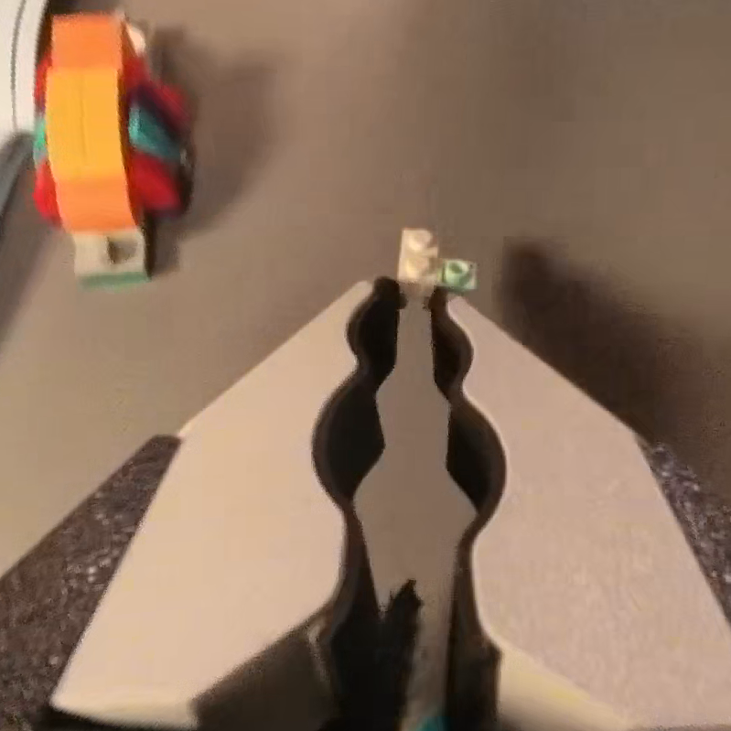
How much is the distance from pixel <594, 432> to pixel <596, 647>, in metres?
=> 0.034 metres.
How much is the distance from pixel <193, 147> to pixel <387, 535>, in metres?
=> 0.116 metres.
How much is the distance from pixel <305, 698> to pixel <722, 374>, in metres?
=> 0.132 metres.
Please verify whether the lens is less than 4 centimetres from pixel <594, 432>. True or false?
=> False.
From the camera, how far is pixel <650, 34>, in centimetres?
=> 20.8 centimetres.
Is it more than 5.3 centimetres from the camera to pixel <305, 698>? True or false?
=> True.
